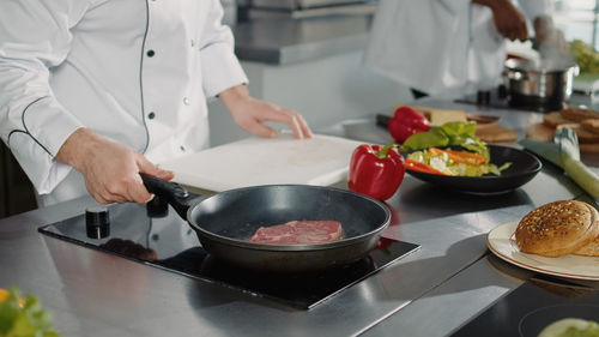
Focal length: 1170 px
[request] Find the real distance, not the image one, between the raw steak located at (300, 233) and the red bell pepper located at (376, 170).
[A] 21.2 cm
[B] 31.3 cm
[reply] B
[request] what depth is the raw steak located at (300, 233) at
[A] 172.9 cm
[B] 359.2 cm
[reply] A
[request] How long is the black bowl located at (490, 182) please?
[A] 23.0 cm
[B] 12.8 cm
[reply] A
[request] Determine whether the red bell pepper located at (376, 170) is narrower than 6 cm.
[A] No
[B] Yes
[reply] A
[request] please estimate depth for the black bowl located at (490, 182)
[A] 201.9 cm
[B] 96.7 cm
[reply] A
